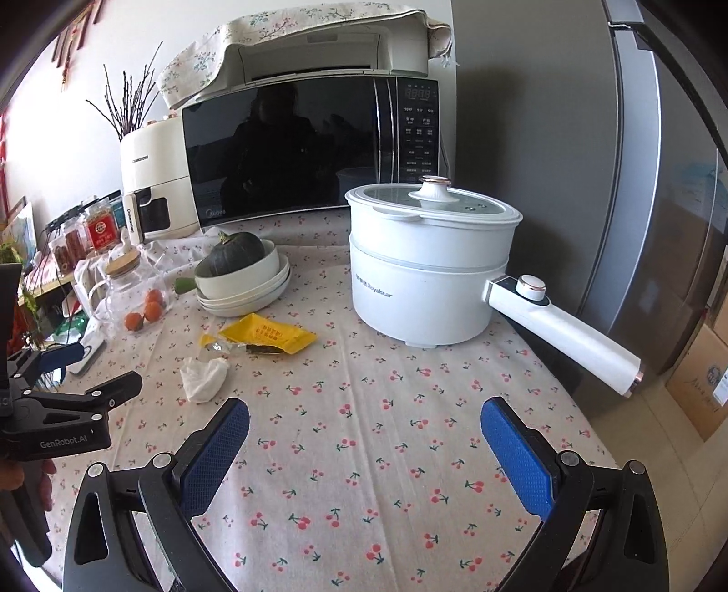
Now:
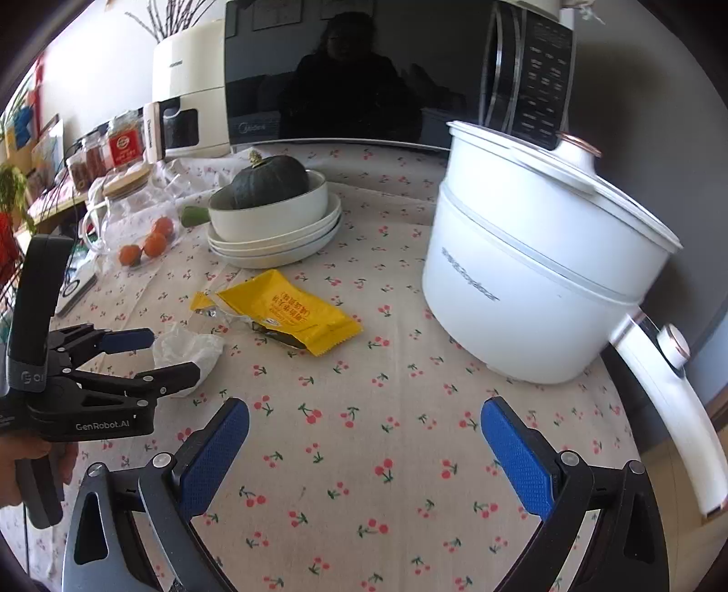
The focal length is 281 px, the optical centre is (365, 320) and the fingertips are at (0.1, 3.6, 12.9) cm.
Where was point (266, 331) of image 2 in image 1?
[256, 349]
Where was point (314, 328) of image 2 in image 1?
[286, 341]
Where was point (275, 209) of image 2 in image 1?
[244, 272]
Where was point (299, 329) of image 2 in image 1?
[277, 343]
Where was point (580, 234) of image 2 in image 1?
[423, 243]
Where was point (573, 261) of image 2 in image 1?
[426, 259]
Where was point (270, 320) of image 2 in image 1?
[257, 342]
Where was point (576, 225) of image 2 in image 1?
[418, 239]
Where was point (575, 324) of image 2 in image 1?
[447, 297]
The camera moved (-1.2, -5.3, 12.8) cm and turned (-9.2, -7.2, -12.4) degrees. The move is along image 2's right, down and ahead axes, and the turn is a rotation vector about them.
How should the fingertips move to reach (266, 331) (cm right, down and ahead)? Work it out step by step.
Match in image 1: (256, 349)
Lens distortion: small
Corrected for the turn = (256, 349) rotated by (9.2, 7.2, 12.4) degrees = (296, 284)
Shift in y = 284 - 331 = -47 px
Pixels from centre = 284 - 320 = -36 px
Depth = (focal length * move down - pixels from centre * move ahead) / shift = (281 * (-5.3) - (-36) * 12.8) / (-47) = (-1489.3 - (-460.8)) / (-47) = -1028.5 / (-47) = 21.9 cm
Right of the camera: about -8.1 cm
Down from the camera: about 0.9 cm
From the fingertips = (right, down, depth) - fingertips = (-8.1, 0.9, 21.9) - (0.1, 3.6, 12.9) = (-8.2, -2.7, 9.0) cm
Between the fingers? no
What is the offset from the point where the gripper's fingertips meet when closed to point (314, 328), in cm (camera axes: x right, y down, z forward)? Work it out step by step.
Match in image 1: (286, 341)
Lens distortion: small
Corrected for the turn = (286, 341) rotated by (9.2, 7.2, 12.4) degrees = (325, 283)
Shift in y = 283 - 328 = -45 px
Pixels from centre = 283 - 320 = -37 px
Depth = (focal length * move down - pixels from centre * move ahead) / shift = (281 * (-5.3) - (-37) * 12.8) / (-45) = (-1489.3 - (-473.6)) / (-45) = -1015.7 / (-45) = 22.6 cm
Right of the camera = (x - centre x) * depth / focal length = (314 - 365) * 22.6 / 281 = -4.1 cm
Down from the camera = (y - centre y) * depth / focal length = (328 - 320) * 22.6 / 281 = 0.6 cm
From the fingertips = (right, down, depth) - fingertips = (-4.1, 0.6, 22.6) - (0.1, 3.6, 12.9) = (-4.2, -3.0, 9.7) cm
Between the fingers? no
